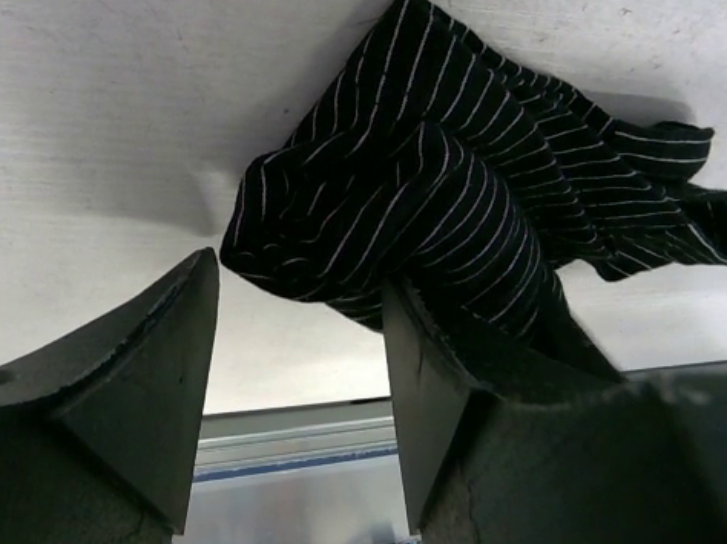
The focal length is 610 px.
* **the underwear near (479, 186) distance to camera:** 12.7 centimetres.
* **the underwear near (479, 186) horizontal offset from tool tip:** Right: 3.8 centimetres.
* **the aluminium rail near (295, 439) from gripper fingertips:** 21.5 centimetres.
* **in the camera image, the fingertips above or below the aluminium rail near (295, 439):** Above.
